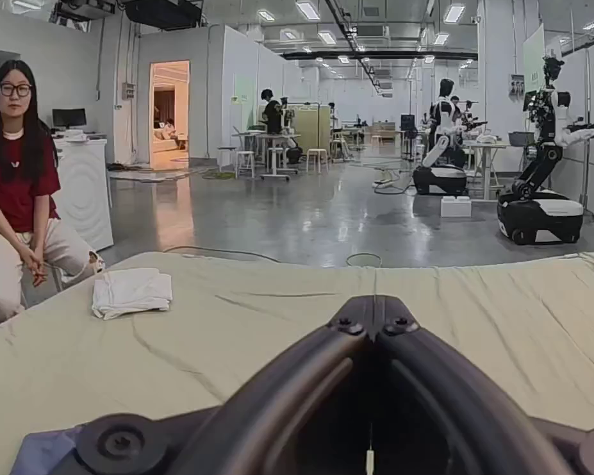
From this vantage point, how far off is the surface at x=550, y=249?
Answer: 232.2 cm or so.
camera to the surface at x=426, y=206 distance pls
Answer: 392.4 cm from the camera.
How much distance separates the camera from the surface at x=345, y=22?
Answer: The depth is 677.4 cm.
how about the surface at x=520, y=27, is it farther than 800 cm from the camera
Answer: no
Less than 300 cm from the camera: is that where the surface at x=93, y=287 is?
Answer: yes
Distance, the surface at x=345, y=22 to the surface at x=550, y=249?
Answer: 659.3 cm or so.
